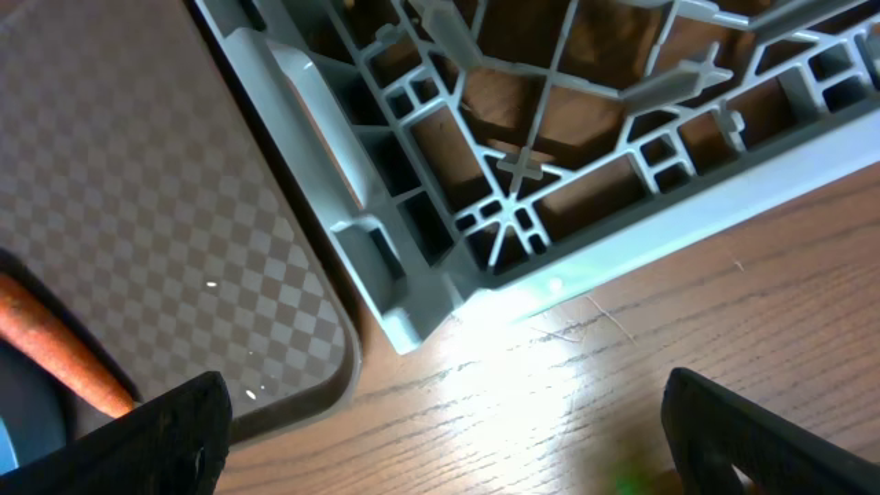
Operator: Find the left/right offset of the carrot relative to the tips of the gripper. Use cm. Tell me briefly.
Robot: For the carrot: 25.2 cm to the left.
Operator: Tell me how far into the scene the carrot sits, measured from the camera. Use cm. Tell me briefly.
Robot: Approximately 27.7 cm.
